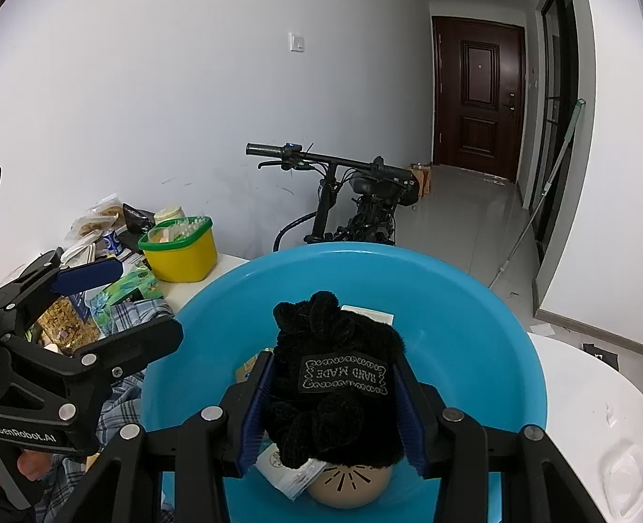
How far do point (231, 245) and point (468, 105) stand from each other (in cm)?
350.7

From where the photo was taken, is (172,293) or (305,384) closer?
(305,384)

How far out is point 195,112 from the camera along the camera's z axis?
2.417 feet

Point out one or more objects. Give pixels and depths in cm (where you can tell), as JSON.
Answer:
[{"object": "clear lid", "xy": [628, 482]}, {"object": "tan round disc", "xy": [351, 486], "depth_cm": 18.2}, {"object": "fuzzy black scrunchie", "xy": [337, 384], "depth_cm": 9.2}, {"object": "blue plastic basin", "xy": [469, 310], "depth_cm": 26.8}]

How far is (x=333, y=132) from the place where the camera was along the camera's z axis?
1.424m

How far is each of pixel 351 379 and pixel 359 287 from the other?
0.263 meters

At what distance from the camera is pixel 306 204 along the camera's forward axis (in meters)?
1.388

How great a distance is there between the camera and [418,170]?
8.370ft

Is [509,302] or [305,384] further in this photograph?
[509,302]

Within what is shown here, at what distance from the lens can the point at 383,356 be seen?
0.334ft

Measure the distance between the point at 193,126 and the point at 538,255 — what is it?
2283 mm

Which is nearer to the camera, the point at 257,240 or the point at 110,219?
the point at 110,219

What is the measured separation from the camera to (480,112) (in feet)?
9.477

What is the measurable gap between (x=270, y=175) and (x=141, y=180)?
0.558 meters

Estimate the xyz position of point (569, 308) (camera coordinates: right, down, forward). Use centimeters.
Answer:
(131.6, 21.4, 108.8)

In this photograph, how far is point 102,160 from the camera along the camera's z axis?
21.09 inches

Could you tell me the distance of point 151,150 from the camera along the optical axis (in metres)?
0.655

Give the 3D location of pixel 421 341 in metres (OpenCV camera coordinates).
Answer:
(0.119, 0.093, 0.317)
